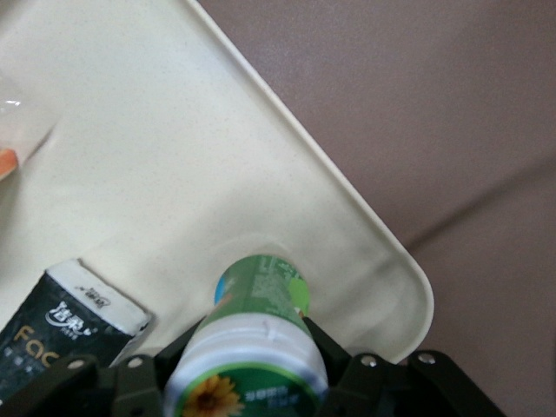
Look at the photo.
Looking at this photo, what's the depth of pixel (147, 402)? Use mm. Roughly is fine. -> 79
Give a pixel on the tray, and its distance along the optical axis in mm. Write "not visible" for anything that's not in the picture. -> (174, 174), 174 mm
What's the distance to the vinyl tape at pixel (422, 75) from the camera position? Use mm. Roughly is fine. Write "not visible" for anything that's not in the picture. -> not visible
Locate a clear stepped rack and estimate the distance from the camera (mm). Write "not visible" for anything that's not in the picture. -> not visible
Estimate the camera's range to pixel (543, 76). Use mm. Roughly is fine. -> 162
